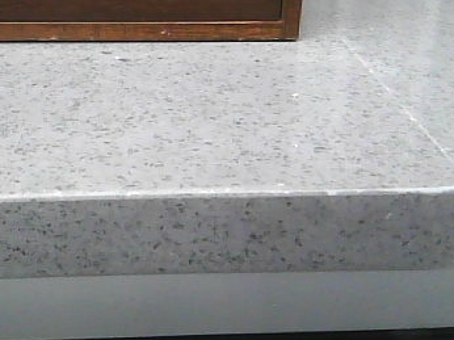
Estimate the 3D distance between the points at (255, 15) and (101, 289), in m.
0.204
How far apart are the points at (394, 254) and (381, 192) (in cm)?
3.0
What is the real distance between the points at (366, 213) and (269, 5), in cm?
18.2
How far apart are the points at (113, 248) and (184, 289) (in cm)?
5.1
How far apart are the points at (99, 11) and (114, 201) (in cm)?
18.5
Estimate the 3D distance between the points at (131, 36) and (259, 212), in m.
0.191
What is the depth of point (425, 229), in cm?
26.6
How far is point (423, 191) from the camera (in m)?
0.262
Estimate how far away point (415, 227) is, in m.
0.267
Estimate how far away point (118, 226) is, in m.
0.262
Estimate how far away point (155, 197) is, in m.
0.260
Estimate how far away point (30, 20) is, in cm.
41.5
